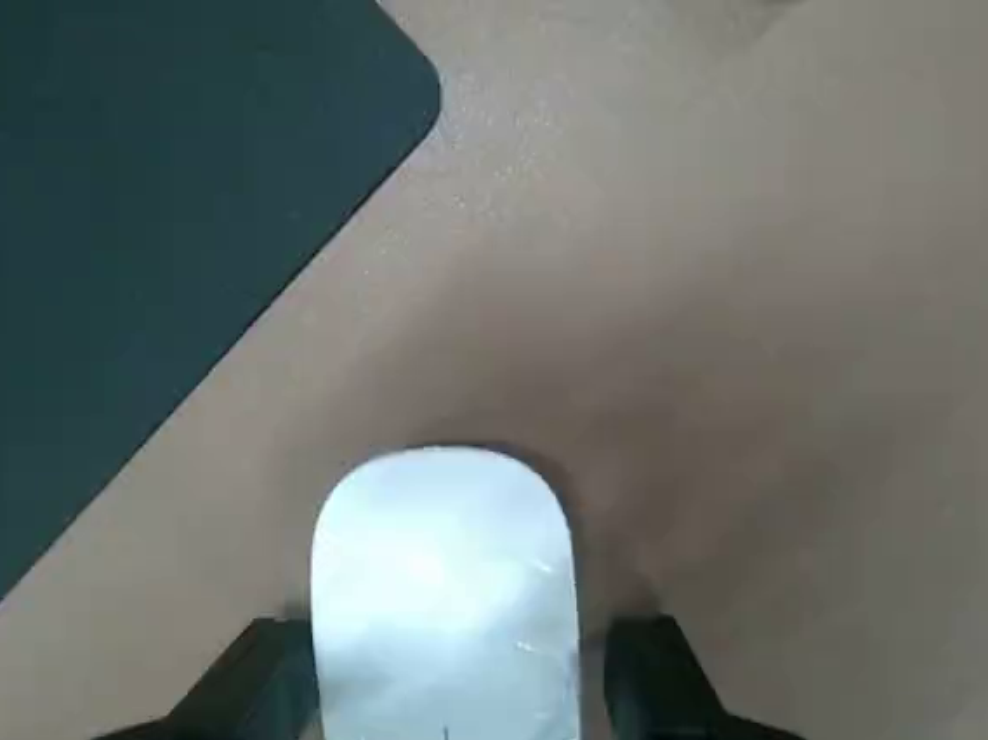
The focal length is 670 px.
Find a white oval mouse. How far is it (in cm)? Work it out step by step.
Position in the image: (443, 582)
Edges: (315, 640), (577, 640)
Size in pixels = 577 - 315 = 262 px
Physical size ≈ 5.6 cm
Depth = focal length * physical size / size in pixels = 670 * 5.6 / 262 = 14.3 cm
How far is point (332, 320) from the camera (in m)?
0.15
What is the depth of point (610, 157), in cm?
14.0
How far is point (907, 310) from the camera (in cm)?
14.2
